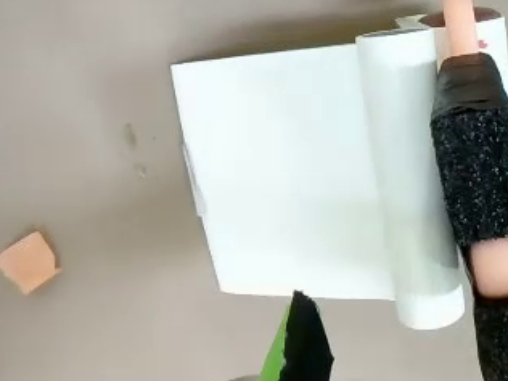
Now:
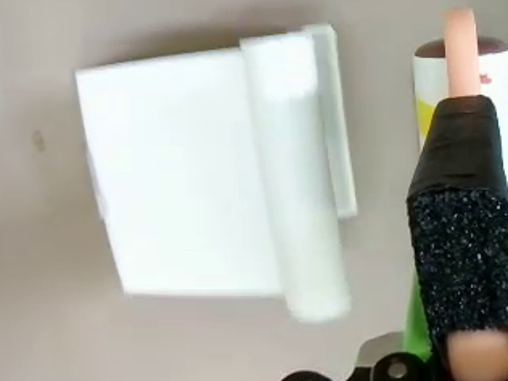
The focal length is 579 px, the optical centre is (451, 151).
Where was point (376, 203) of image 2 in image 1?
hidden
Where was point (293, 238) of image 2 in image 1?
[407, 243]
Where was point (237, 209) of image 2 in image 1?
[345, 210]
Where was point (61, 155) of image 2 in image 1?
[155, 150]
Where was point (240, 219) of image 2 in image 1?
[348, 220]
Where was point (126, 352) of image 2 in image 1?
[219, 351]
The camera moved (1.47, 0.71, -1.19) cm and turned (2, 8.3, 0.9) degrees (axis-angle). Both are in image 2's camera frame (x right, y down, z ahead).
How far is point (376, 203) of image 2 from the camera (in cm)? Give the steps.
Same point in image 1: hidden, so can't triangulate
Depth ≈ 35.8 cm
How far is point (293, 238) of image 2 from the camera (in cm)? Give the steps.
Same point in image 1: (407, 243)
Lens distortion: too large to triangulate
Depth ≈ 20.7 cm
